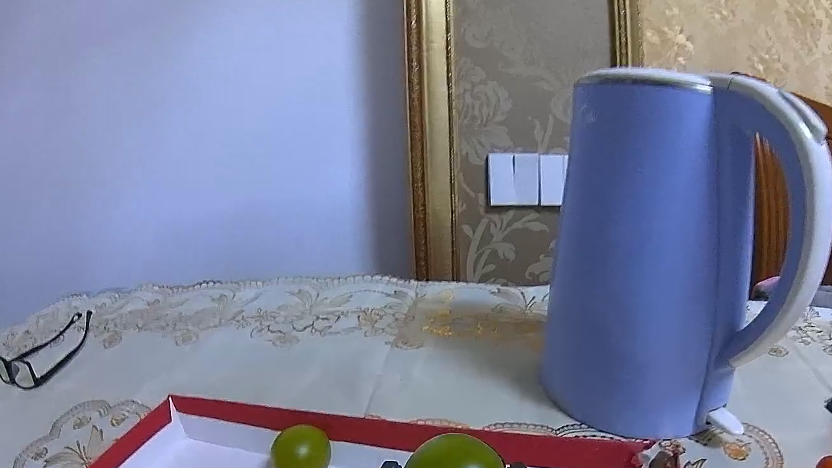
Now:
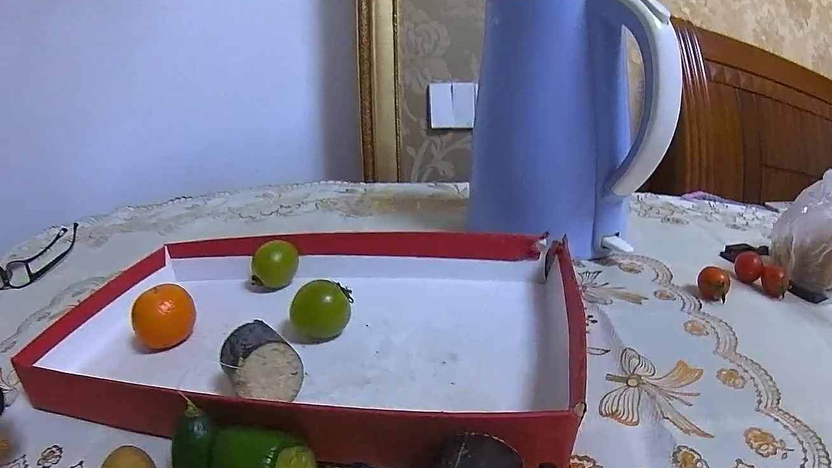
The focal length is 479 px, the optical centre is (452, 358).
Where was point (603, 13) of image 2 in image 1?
[734, 116]
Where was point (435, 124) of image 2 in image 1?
[495, 200]
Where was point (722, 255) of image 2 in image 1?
[829, 407]
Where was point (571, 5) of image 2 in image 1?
[694, 102]
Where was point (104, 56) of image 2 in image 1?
[132, 106]
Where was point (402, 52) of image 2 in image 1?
[458, 116]
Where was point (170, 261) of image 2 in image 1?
[177, 416]
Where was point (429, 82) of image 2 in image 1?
[487, 151]
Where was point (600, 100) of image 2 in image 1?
[725, 240]
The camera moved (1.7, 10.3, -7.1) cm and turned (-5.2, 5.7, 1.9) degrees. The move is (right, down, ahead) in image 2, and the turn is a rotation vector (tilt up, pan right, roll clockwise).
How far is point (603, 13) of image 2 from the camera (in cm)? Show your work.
Match in image 1: (734, 116)
Lens distortion: too large to triangulate
Depth by eye ≈ 27.7 cm
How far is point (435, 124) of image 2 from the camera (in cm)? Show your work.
Match in image 1: (495, 200)
Lens distortion: too large to triangulate
Depth by eye ≈ 82.5 cm
